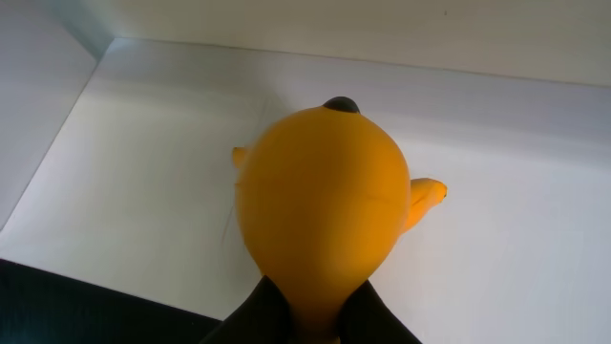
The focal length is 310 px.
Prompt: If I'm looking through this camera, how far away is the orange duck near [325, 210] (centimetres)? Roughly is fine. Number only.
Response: 7

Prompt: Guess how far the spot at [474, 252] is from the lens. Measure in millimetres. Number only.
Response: 173

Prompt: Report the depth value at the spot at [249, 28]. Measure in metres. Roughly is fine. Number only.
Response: 0.23

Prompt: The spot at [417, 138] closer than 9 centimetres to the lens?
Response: no

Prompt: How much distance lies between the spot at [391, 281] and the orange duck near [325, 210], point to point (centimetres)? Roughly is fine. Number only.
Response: 12

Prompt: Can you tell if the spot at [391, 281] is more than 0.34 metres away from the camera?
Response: no

